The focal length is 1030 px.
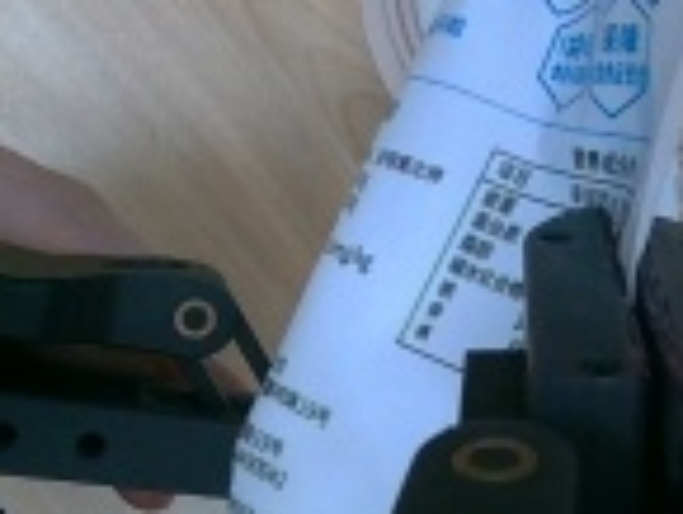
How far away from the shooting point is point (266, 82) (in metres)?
0.271

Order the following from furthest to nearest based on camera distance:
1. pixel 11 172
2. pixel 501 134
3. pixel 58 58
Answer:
1. pixel 58 58
2. pixel 11 172
3. pixel 501 134

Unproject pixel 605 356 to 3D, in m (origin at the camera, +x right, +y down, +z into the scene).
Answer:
(0.021, 0.008, 0.080)

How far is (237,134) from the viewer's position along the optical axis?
0.273m

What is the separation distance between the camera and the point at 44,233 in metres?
0.184

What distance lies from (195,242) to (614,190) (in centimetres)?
17.0

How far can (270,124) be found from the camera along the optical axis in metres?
0.272

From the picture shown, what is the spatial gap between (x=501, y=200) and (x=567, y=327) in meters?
0.052

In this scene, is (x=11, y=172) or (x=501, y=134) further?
(x=11, y=172)

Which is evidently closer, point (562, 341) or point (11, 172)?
point (562, 341)

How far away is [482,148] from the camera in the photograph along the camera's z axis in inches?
5.44

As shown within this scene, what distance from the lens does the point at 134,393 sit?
16.7 cm

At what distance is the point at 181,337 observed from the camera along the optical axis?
16.4 cm

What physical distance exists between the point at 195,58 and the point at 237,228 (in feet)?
0.146

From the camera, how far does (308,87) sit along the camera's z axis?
0.270 metres

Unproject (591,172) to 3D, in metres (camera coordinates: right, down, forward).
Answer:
(0.031, -0.011, 0.126)

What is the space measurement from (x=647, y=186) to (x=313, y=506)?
0.214 feet

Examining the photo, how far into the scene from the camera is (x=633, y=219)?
0.355 ft

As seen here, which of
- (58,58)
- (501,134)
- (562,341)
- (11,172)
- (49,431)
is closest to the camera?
(562,341)

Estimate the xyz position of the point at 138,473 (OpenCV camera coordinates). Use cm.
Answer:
(-3.0, 3.4, 16.6)

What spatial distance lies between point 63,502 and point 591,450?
0.229 metres

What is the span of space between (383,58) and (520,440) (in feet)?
0.366

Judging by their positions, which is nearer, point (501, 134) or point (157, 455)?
point (501, 134)
